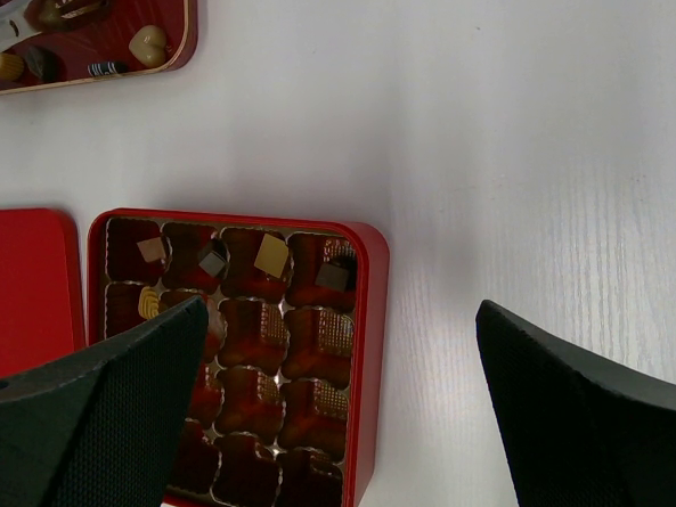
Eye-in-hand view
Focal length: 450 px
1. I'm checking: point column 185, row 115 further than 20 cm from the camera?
yes
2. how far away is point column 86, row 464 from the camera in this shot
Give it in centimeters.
8 cm
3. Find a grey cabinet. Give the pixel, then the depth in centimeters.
No grey cabinet in view, so I can't say.
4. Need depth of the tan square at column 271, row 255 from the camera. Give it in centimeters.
29 cm
